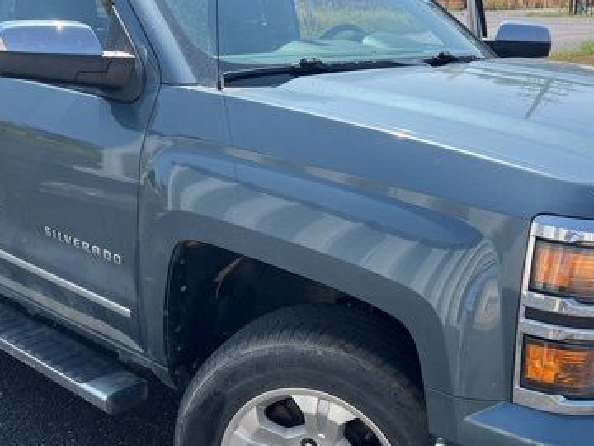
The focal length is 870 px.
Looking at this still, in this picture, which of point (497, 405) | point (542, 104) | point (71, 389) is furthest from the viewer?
point (71, 389)

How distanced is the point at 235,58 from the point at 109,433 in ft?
5.32

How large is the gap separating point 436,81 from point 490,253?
3.31 feet

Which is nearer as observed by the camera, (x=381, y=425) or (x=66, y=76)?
(x=381, y=425)

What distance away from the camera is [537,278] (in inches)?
72.5

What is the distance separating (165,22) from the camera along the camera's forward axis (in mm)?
2754

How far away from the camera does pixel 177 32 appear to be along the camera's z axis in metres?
2.74

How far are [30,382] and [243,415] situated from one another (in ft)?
5.91

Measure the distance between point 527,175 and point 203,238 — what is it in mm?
968

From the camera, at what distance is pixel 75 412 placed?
3.64 meters

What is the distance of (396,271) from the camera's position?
6.65 feet

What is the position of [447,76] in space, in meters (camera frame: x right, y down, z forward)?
(0.50, -0.48, 2.86)

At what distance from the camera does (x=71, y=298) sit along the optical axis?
3055 millimetres

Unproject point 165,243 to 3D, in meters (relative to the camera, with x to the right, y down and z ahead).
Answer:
(-0.39, 0.06, 2.58)

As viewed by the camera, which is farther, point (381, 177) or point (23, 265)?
point (23, 265)

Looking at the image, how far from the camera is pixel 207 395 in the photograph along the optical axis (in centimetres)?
250

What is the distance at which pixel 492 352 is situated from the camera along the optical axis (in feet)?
6.25

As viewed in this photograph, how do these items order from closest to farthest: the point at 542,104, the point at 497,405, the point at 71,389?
the point at 497,405 → the point at 542,104 → the point at 71,389

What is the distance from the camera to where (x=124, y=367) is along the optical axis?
3148mm

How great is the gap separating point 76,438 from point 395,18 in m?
2.10

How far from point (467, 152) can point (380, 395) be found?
636 mm

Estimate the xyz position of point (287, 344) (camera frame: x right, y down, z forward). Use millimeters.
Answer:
(-24, 324, 2320)

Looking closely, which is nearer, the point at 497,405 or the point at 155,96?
the point at 497,405
